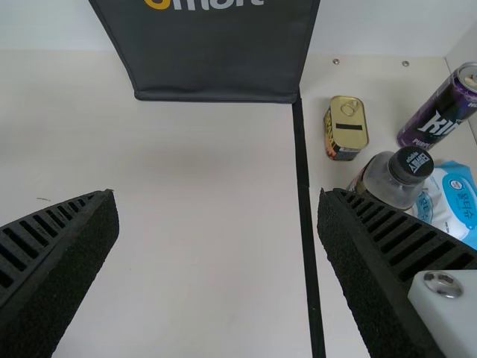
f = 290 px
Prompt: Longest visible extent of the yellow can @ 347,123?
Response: roughly 11.2 cm

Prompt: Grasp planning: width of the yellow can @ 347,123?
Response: roughly 6.7 cm

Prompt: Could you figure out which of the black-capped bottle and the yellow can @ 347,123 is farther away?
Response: the yellow can

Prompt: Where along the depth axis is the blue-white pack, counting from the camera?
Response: roughly 41.3 cm

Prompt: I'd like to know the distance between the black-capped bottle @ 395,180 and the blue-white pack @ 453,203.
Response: roughly 16.9 cm

